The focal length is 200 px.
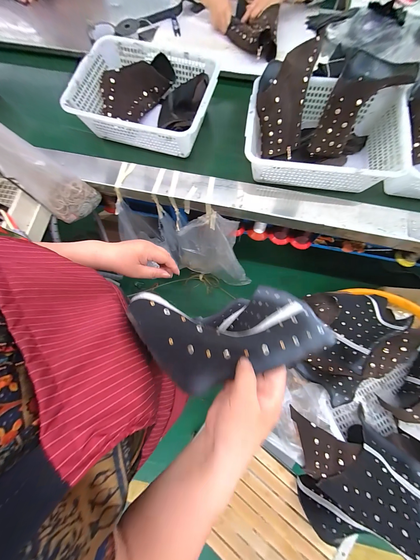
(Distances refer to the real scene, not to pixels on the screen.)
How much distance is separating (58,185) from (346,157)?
0.819 m

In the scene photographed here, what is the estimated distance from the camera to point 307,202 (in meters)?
0.554

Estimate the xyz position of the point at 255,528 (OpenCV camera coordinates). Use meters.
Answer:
(0.121, 0.659, 0.529)

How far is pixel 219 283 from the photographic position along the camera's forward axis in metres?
1.170

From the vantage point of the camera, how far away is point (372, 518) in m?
0.431

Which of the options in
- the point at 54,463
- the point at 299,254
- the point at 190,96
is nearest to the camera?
the point at 54,463

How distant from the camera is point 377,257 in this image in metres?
0.663

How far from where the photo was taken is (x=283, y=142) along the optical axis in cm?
57.3

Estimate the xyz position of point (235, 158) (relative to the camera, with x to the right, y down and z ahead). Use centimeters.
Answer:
(7.9, -37.9, 62.2)

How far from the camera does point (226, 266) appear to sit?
2.331 ft

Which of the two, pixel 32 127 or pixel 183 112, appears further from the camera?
pixel 32 127

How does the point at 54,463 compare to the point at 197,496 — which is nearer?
the point at 54,463

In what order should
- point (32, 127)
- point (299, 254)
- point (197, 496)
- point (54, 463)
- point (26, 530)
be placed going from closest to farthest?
point (26, 530) → point (54, 463) → point (197, 496) → point (32, 127) → point (299, 254)

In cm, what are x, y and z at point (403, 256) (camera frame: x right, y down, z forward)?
(61.4, -7.3, 63.4)

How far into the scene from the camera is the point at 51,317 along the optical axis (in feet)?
0.670

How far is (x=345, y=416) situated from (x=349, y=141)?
824 mm

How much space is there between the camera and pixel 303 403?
1.802ft

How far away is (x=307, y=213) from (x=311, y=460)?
0.621 meters

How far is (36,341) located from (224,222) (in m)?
0.528

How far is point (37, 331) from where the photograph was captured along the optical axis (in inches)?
7.21

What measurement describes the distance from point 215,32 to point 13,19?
0.879m

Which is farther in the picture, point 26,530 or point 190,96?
point 190,96

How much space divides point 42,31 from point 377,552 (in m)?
2.712
